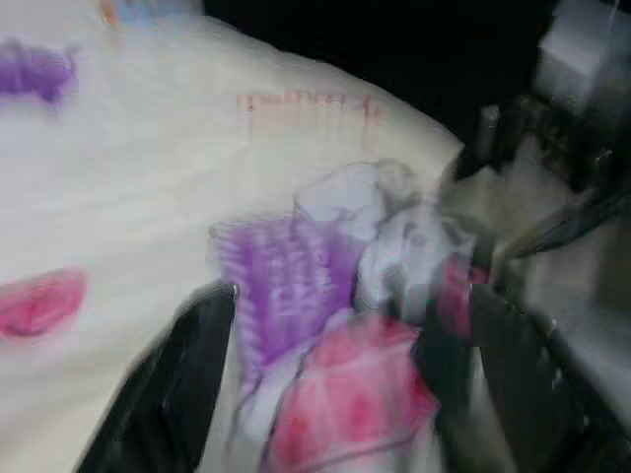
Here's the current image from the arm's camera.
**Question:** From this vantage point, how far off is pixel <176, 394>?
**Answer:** about 0.071 meters

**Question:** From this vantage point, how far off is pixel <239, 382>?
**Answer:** about 0.201 meters

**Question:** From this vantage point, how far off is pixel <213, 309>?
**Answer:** about 0.094 meters

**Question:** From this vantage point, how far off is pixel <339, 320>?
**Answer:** about 0.227 meters

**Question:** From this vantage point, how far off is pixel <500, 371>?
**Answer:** about 0.091 meters

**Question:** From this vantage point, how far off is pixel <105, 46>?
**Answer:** about 0.482 meters

